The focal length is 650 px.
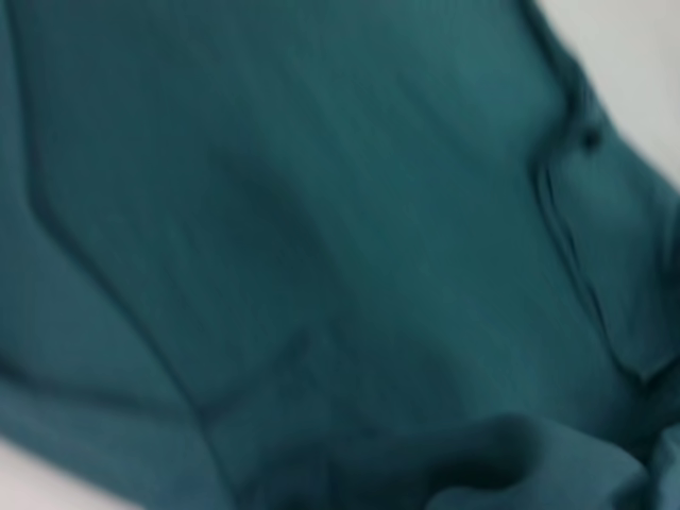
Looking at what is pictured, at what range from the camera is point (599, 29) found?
20.80 inches

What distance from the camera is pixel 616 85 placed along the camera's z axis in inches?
19.85
